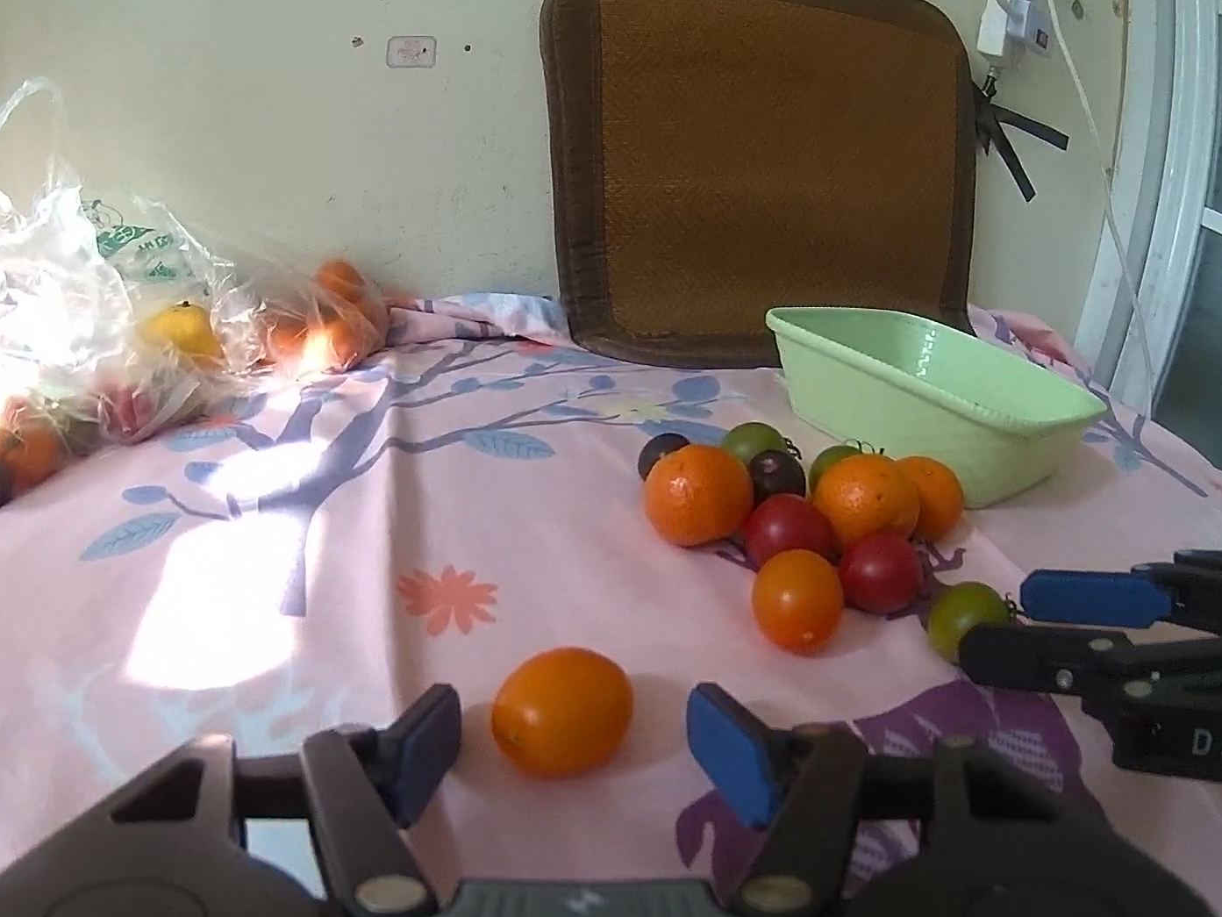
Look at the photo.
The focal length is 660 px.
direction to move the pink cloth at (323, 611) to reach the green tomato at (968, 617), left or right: right
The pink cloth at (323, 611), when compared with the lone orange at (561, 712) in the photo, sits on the left.
